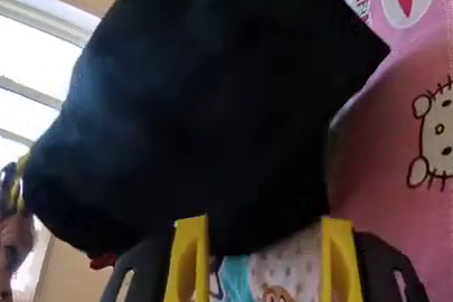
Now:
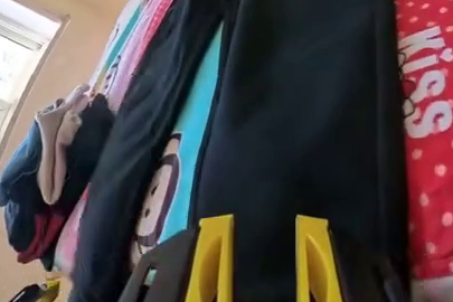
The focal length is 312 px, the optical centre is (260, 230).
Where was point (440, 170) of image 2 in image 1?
out of view
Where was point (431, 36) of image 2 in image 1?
out of view
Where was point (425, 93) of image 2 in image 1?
out of view
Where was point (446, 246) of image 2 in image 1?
out of view
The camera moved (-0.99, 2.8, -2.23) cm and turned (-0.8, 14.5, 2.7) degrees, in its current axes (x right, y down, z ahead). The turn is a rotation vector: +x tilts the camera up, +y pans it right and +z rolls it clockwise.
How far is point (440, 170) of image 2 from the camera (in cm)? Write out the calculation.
Match in image 1: out of view, so can't triangulate
Estimated depth ≈ 15.4 cm
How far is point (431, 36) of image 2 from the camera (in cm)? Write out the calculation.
Match in image 1: out of view, so can't triangulate
Estimated depth ≈ 17.8 cm
